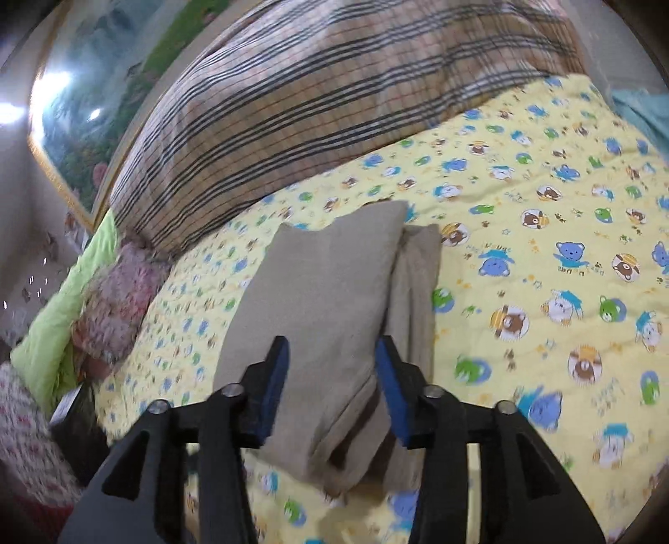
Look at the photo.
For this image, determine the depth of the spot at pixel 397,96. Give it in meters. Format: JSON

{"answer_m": 0.358}

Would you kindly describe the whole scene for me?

The view looks across a bed or similar surface covered in pale yellow fabric printed with small cartoon animals. A folded grey-brown cloth item lies near the two dark gripper fingers, and a large bulky shape in checked fabric sits behind it. To the left there are bright green and patterned fabrics, with a gold-framed picture on the wall above.

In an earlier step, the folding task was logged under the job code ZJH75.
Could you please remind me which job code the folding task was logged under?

Job code ZJH75

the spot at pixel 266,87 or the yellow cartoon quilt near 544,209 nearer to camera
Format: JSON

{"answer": "yellow cartoon quilt near 544,209"}

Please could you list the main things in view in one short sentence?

There is a folded grey-brown cloth item, a yellow cartoon-print cover, a checked fabric bundle, green and patterned fabrics, a framed picture and two gripper fingers.

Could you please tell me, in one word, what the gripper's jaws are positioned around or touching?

Fabric

